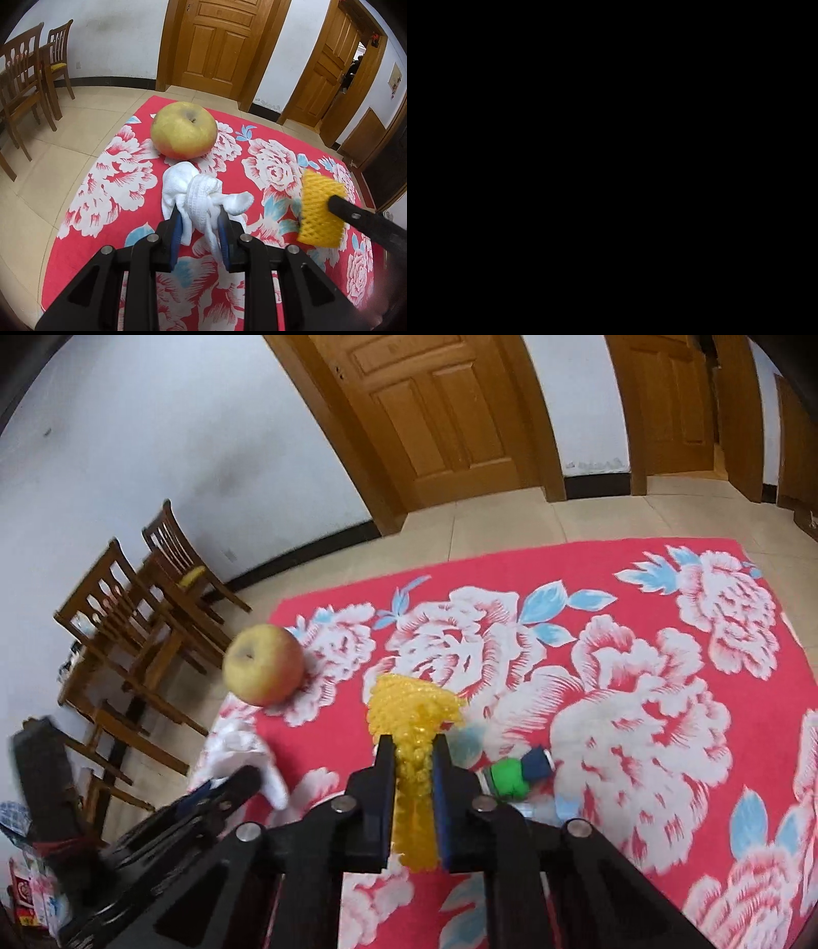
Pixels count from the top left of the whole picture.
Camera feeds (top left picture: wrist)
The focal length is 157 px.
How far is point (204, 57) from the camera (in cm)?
129.1
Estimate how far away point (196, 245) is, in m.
0.133
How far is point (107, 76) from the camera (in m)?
1.294
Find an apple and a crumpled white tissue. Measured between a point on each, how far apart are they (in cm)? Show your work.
Apple: at (184, 130), depth ≈ 15.1 cm
Crumpled white tissue: at (201, 193), depth ≈ 10.5 cm
Difference in the image plane ≈ 5.8 cm
Depth difference = 15.1 − 10.5 = 4.6 cm
Total distance = √(difference in the image plane² + depth difference²) = √(5.8² + 4.6²) = 7.4 cm
